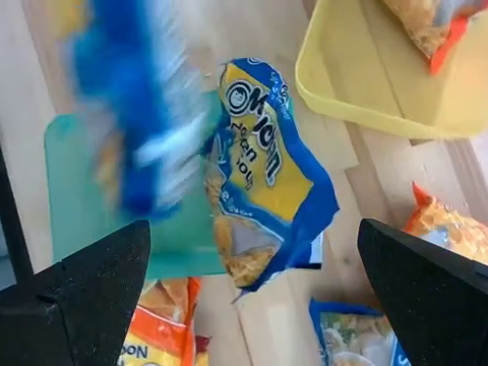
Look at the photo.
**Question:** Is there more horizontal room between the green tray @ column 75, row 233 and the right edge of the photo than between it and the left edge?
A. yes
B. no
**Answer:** A. yes

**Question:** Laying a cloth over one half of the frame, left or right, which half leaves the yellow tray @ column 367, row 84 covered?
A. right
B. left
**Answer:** A. right

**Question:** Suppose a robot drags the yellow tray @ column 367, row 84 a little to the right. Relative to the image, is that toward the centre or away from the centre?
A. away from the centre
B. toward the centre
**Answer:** A. away from the centre

